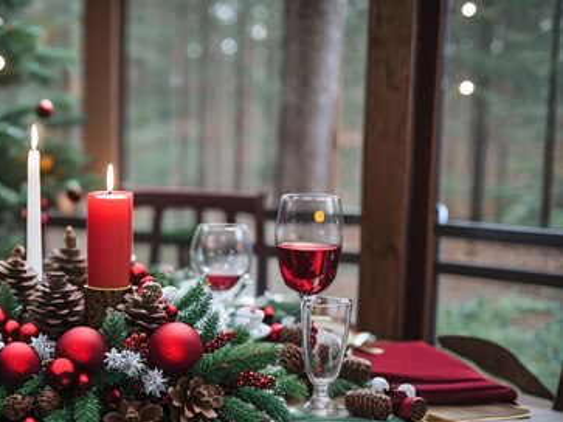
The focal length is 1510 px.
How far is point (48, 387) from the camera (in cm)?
158.1
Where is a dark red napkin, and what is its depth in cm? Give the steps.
Position in the image: (436, 374)
Endpoints: (363, 356), (515, 399)
Apparent size = sqrt((515 - 363)^2 + (399 - 356)^2) = 158 px
Physical size ≈ 19.7 cm
Depth = focal length * physical size / apparent size = 1510 * 19.7 / 158 = 188.3 cm
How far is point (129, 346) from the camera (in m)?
1.595
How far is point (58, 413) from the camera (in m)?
1.553
